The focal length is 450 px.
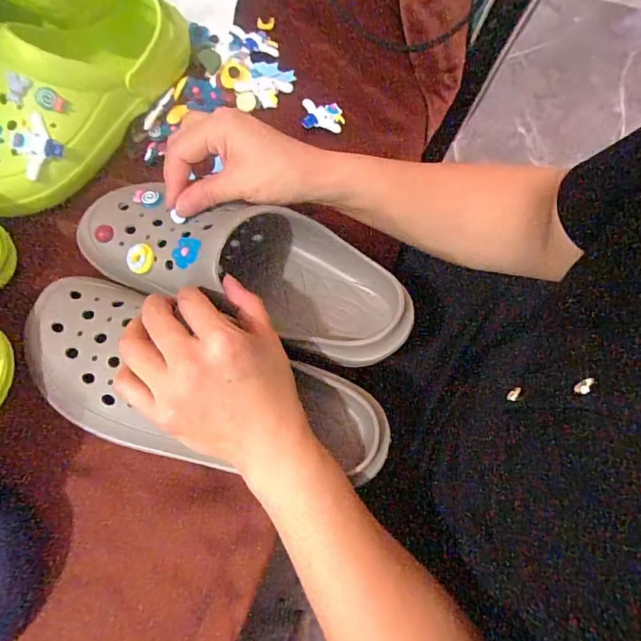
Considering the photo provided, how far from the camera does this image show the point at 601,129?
1.224m

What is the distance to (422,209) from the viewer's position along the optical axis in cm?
37.5

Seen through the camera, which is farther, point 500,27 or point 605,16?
point 605,16

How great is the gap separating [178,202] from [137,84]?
0.186m

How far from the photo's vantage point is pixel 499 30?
1.520ft

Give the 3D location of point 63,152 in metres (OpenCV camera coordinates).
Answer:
(-0.238, -0.155, 0.416)

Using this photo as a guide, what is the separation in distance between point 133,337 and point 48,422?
0.132m

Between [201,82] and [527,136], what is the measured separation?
1045mm

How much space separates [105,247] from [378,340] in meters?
0.238

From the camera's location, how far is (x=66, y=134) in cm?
41.6

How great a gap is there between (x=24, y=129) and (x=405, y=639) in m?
0.500

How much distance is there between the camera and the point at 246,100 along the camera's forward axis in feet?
1.553

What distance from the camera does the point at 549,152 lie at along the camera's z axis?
3.993 ft

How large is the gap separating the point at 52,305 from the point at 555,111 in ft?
4.512

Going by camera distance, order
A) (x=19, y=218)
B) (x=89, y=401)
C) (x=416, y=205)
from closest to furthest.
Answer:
(x=89, y=401), (x=416, y=205), (x=19, y=218)

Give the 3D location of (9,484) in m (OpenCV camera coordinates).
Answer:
(-0.229, 0.121, 0.331)

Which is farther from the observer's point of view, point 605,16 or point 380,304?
point 605,16

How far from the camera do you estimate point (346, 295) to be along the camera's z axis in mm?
394

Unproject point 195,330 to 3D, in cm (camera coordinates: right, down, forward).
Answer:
(-7.7, 0.6, 27.8)

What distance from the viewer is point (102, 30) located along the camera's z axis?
46.4 cm

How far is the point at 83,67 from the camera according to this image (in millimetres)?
407

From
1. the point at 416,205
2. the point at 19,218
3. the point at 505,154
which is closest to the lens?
the point at 416,205

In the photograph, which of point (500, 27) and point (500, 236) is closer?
point (500, 236)
